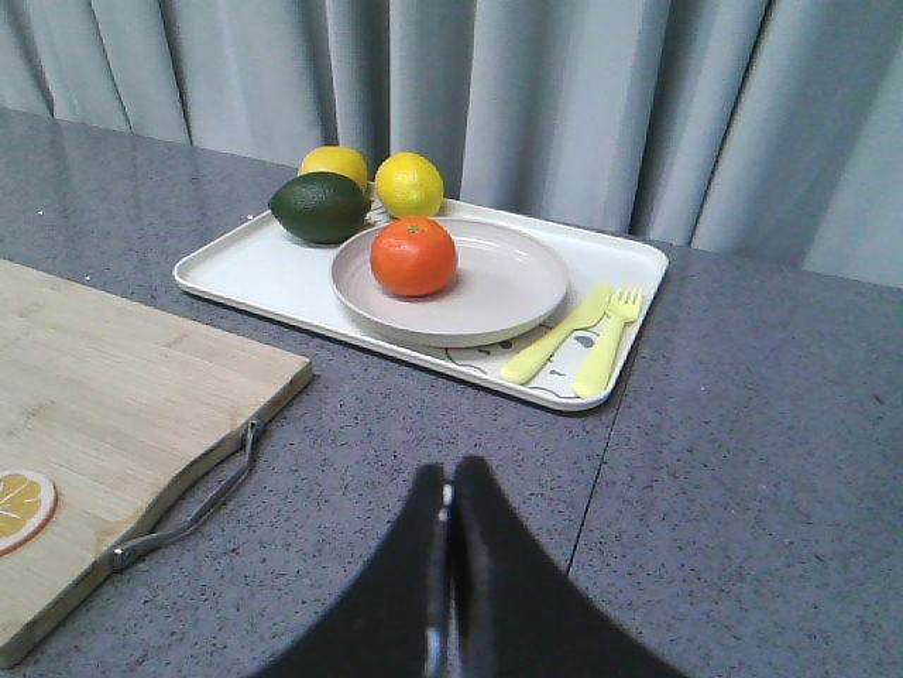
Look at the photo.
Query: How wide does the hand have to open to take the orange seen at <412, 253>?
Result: 6.9 cm
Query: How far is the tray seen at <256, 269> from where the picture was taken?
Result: 61.3 cm
